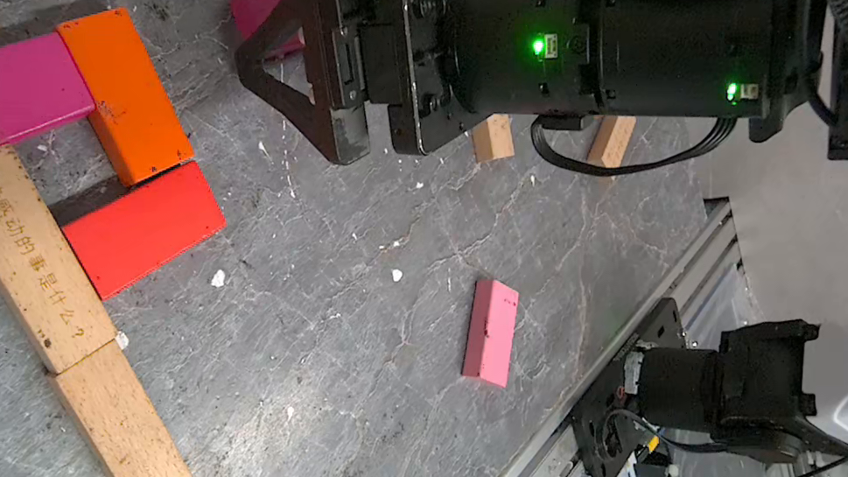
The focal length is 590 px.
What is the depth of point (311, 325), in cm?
30.2
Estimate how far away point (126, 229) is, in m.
0.23
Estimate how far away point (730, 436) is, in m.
0.43
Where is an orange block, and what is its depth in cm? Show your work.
Pixel: (136, 123)
Edge pixels: (94, 107), (157, 77)
Apparent span = √((157 - 94)² + (107 - 77)²) = 70 px
Real span ≈ 2.7 cm
Depth = focal length · real span / apparent span = 590 · 2.7 / 70 = 22.8 cm
